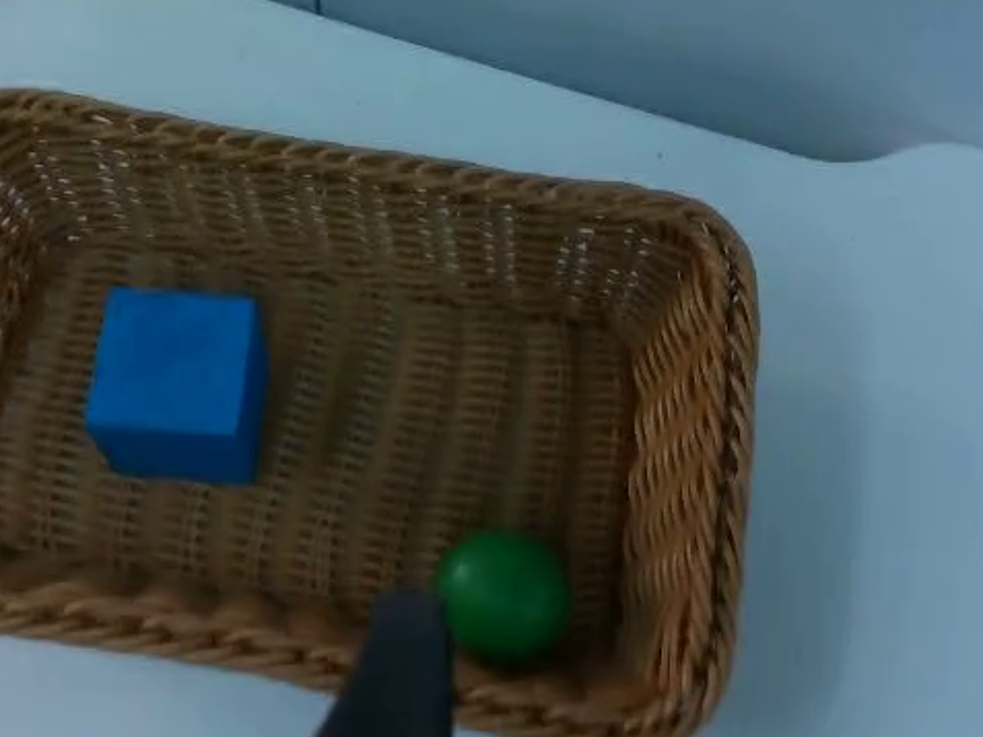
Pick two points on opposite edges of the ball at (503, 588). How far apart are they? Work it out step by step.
Physical span: about 4.3 cm
Edge pixels: (483, 531), (529, 661)
Span in pixels = sqrt((529 - 483)^2 + (661 - 531)^2) = 138 px
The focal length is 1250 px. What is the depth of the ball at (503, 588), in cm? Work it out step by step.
Depth = focal length * physical span / span in pixels = 1250 * 4.3 / 138 = 38.9 cm
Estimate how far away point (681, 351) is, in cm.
44.0
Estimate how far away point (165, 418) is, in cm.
40.2
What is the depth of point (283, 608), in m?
0.418
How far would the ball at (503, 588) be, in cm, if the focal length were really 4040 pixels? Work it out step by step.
Depth = focal length * physical span / span in pixels = 4040 * 4.3 / 138 = 125.9 cm
